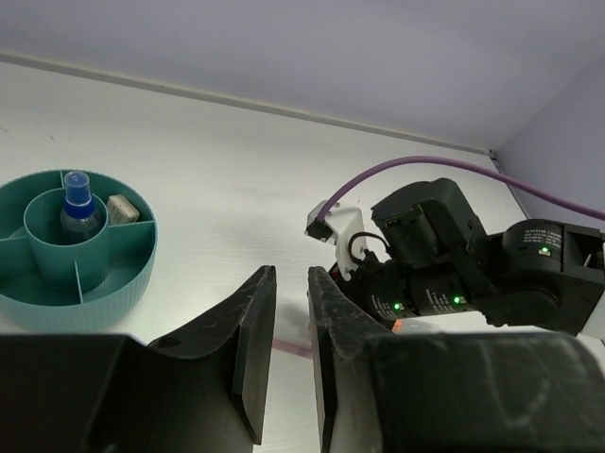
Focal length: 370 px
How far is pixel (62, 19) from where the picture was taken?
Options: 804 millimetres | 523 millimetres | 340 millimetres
523 millimetres
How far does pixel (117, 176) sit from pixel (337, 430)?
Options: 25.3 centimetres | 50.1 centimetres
50.1 centimetres
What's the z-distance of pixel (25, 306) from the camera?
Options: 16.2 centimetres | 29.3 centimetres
29.3 centimetres
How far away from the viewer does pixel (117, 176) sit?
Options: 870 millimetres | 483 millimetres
483 millimetres
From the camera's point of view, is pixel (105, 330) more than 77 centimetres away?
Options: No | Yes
No
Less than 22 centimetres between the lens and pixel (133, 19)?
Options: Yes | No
No
